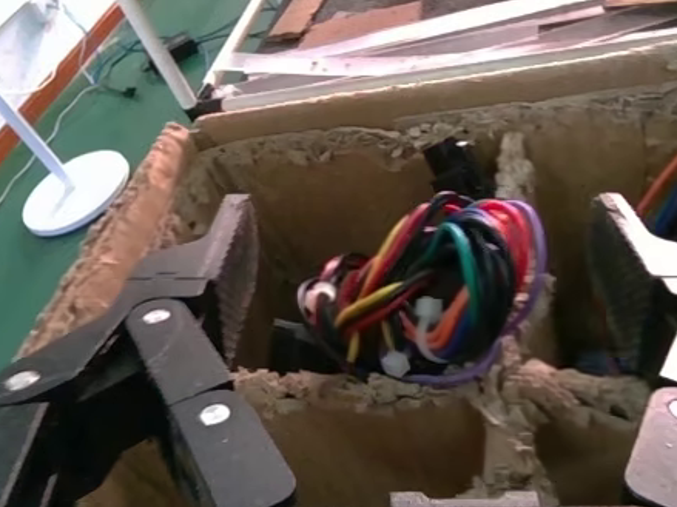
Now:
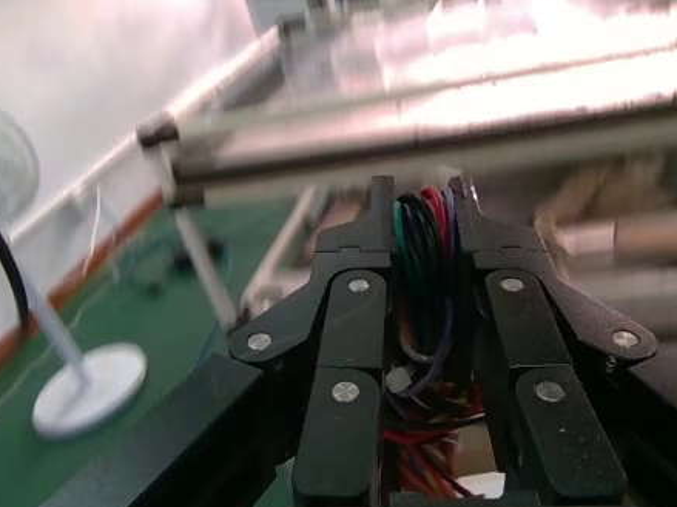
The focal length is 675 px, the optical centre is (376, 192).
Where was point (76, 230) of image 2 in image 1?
[41, 36]
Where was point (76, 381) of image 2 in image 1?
[61, 187]
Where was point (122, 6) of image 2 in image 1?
out of view
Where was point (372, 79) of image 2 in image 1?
out of view
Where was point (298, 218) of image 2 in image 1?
out of view
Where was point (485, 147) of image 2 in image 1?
out of view
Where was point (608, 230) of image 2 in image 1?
out of view
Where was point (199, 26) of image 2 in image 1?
out of view
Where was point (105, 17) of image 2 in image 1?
out of view
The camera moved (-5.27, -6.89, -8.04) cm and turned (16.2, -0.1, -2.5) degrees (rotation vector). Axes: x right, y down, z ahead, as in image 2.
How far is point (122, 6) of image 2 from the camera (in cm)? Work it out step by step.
Same point in image 1: out of view, so can't triangulate
Estimated depth ≈ 323.0 cm
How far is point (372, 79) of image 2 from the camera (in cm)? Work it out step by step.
Same point in image 1: out of view, so can't triangulate
Estimated depth ≈ 128.4 cm
